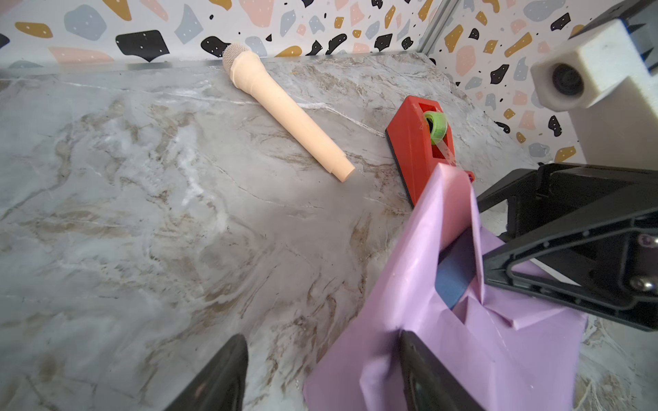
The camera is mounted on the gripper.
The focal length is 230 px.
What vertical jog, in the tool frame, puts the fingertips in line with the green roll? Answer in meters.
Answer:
up: 0.061
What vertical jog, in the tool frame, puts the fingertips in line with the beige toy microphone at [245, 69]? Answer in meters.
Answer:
up: 0.115
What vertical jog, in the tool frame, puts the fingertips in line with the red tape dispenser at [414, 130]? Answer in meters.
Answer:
up: 0.045
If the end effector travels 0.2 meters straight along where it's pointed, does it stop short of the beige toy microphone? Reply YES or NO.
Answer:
YES
